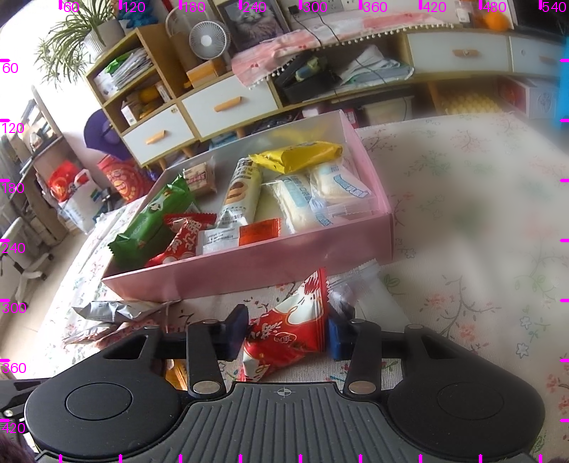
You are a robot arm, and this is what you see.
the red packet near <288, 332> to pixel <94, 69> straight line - 1.370 m
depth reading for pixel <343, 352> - 0.089 m
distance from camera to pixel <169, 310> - 0.206 m
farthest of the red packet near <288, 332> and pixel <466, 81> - pixel <466, 81>
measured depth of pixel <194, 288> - 0.200 m
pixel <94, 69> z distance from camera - 0.762 m
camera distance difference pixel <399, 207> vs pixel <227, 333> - 0.111 m
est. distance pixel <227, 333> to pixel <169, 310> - 0.138 m
